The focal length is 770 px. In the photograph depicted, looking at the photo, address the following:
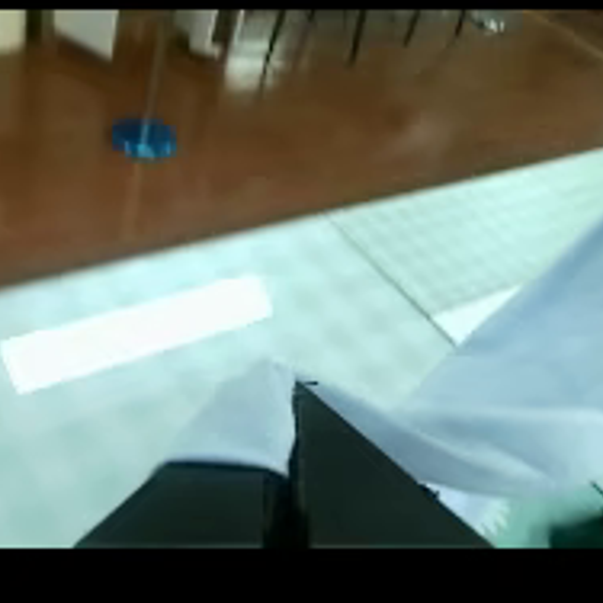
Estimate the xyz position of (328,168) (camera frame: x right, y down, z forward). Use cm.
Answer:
(9.8, -48.1, 277.8)

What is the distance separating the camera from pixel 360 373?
1021mm

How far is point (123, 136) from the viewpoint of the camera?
2.544m

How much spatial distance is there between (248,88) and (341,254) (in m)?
2.022

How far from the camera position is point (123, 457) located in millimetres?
819

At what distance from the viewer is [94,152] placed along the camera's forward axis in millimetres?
2463

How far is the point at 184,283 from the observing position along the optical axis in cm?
104.7

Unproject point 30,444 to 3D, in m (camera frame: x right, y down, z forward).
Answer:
(-0.281, 0.148, 0.796)

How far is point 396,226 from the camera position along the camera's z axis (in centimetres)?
130.1

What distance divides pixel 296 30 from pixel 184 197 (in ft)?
4.944

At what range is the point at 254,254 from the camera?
1.136 meters

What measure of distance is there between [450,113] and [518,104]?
18.89 inches

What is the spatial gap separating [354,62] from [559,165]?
80.06 inches

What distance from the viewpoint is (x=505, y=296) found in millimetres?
1247

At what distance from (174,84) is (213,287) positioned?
80.05 inches

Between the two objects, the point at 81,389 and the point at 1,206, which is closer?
the point at 81,389

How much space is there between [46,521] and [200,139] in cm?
209.4

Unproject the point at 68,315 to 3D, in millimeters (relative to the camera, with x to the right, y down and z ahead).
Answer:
(-286, 18, 944)

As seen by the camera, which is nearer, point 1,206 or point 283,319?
point 283,319

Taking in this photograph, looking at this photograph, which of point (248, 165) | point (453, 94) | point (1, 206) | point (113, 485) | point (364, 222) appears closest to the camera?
point (113, 485)

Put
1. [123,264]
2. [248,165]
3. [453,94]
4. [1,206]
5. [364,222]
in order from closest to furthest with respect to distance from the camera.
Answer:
[123,264] < [364,222] < [1,206] < [248,165] < [453,94]

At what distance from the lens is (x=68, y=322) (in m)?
0.935
